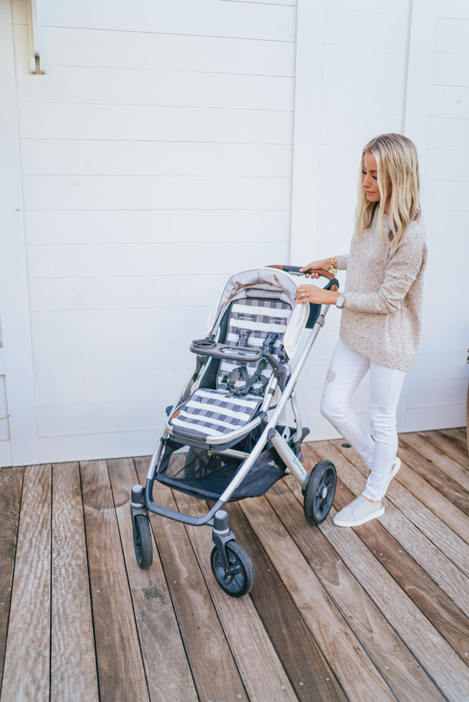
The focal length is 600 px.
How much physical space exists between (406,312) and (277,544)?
107 cm

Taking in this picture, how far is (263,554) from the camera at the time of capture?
2359 mm

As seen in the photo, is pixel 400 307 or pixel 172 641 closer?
pixel 172 641

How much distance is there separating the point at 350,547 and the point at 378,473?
1.12ft

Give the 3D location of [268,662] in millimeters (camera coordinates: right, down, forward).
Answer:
(105, 954, 1821)

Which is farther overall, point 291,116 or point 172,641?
point 291,116

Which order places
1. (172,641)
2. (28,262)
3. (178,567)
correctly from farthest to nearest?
(28,262)
(178,567)
(172,641)

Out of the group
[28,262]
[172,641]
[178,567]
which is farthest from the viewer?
[28,262]

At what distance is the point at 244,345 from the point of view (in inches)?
102

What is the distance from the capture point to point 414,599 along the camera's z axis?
2.11 metres

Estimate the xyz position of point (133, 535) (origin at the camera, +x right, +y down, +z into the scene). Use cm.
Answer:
(-39, 72, 231)

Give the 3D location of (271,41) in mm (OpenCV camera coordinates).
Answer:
(177, -1499, 2883)

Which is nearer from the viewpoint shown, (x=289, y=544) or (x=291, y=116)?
(x=289, y=544)

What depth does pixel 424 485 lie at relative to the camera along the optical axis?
2949 mm

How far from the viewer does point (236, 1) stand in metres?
2.80

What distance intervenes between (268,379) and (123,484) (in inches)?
38.4

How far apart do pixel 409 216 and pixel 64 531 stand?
189 centimetres

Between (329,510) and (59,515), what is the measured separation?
1198 mm

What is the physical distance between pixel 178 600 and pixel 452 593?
980 millimetres

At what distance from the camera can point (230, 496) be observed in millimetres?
2139

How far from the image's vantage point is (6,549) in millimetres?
2375

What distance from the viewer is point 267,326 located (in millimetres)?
2586

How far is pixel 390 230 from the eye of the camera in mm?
2273
